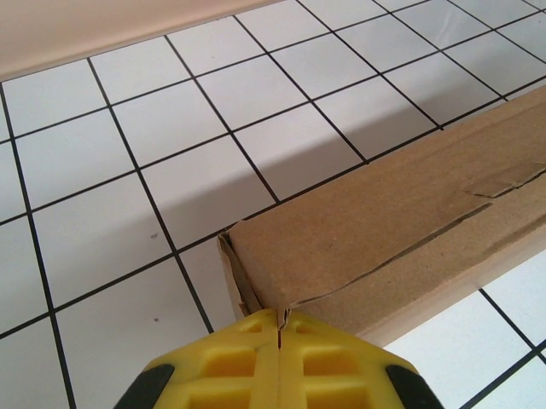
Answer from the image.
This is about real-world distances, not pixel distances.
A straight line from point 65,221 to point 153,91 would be 17.5 cm long.
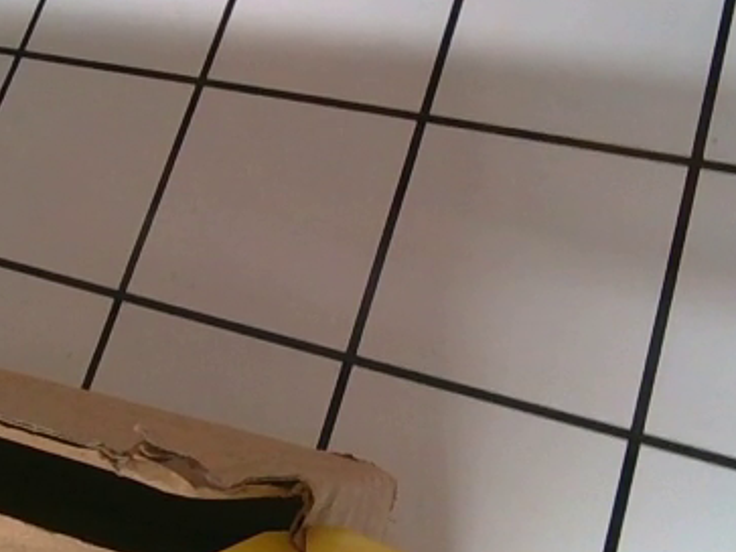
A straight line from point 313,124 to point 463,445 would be 14.1 cm long.
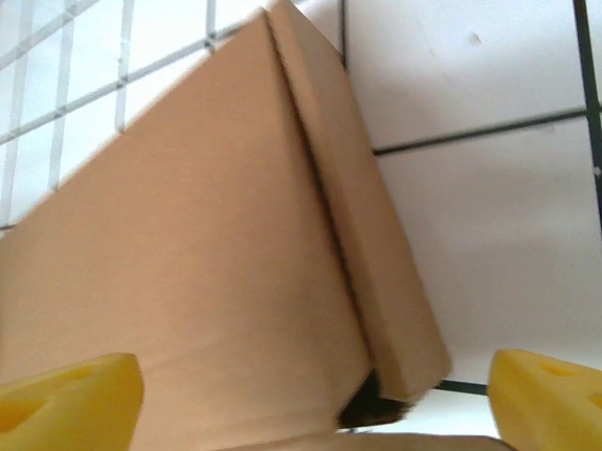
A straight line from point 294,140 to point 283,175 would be 1.4 cm long.
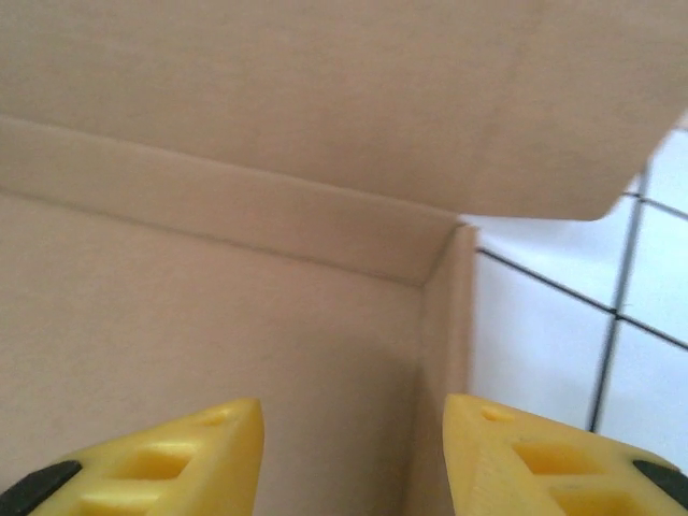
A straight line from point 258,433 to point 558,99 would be 12.2 cm long.
